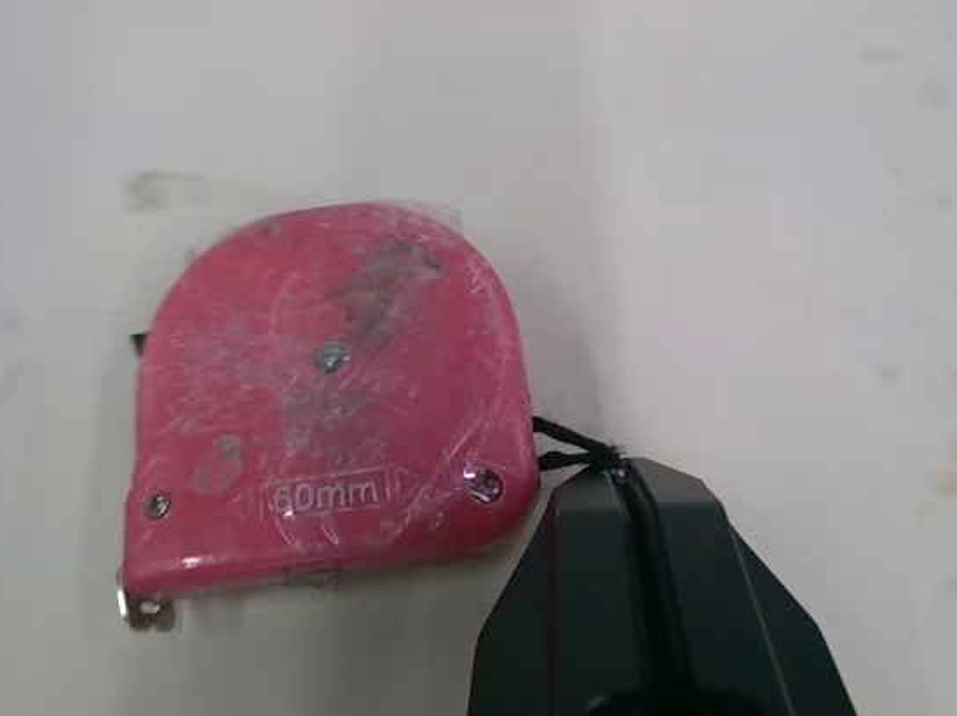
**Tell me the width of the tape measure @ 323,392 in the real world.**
My estimate is 2.0 inches.

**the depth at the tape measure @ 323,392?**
That's 3.5 inches.

